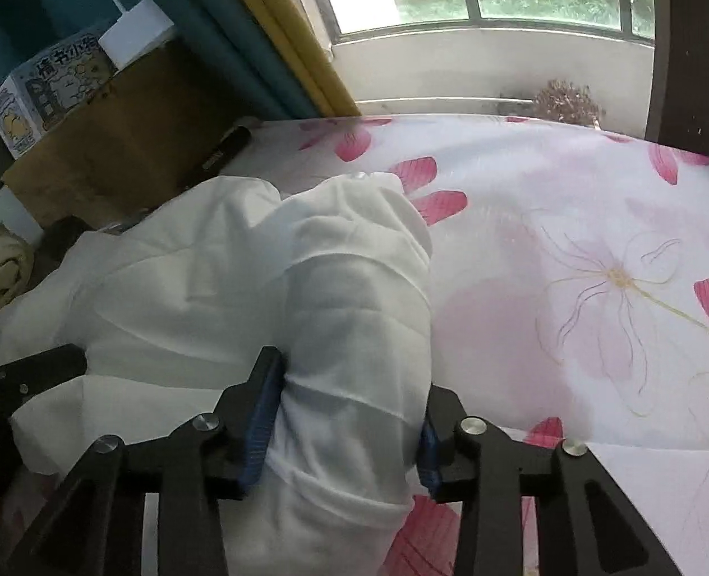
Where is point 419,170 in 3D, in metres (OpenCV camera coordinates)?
(0.043, -0.077, 0.215)

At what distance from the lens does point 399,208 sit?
0.12 metres

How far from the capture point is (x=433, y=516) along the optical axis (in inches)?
4.00

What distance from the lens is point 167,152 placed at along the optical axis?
0.27 meters

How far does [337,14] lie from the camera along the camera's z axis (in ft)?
4.48

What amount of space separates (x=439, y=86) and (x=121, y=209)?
5.106ft

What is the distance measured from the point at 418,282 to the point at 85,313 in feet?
0.53

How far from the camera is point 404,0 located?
1.21 meters

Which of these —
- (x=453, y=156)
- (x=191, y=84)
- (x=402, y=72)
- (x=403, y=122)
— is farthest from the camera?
(x=402, y=72)

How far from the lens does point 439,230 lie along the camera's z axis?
18.0 cm

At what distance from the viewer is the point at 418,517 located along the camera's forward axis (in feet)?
0.34

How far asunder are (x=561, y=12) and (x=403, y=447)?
5.772 ft

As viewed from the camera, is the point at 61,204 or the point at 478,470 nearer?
the point at 478,470

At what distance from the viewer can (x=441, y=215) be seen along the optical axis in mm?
186

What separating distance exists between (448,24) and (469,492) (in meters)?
1.73

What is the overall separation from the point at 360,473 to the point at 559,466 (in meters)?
0.05

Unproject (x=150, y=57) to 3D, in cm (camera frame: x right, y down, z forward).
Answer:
(-19.3, -21.7, 23.1)

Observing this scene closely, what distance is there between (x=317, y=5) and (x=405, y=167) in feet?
5.72

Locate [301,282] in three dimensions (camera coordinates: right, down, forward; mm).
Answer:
(-16, -1, 102)

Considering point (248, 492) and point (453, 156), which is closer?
point (248, 492)

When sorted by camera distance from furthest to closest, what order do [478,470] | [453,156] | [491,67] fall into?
[491,67] > [453,156] > [478,470]

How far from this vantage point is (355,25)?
4.581 feet

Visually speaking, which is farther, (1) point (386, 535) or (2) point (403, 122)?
(2) point (403, 122)
